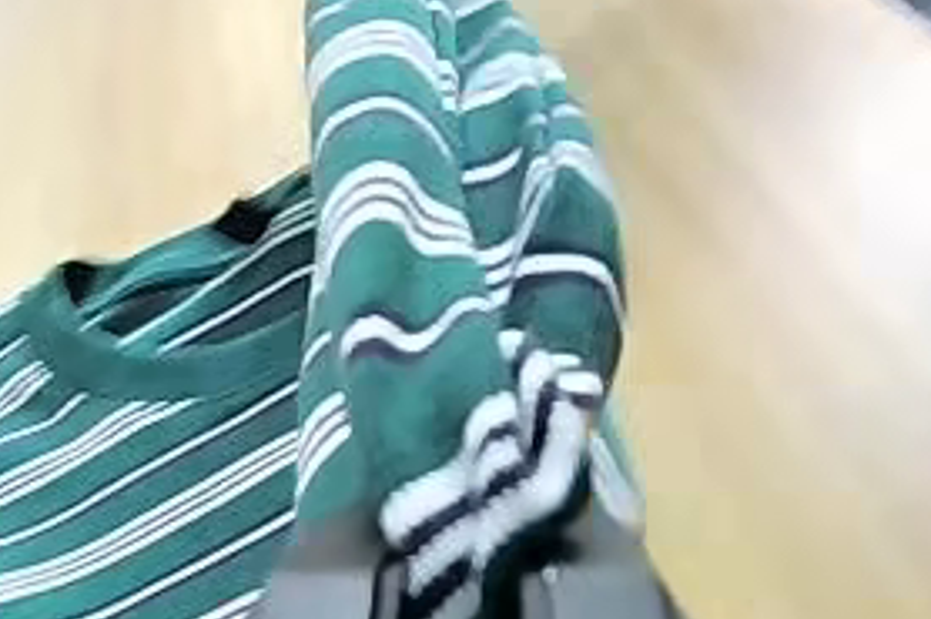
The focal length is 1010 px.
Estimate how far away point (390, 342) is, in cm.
9.4
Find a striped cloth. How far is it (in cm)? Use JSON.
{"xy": [467, 262], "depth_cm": 10.1}
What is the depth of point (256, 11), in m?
0.368
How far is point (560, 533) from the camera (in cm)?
8.1
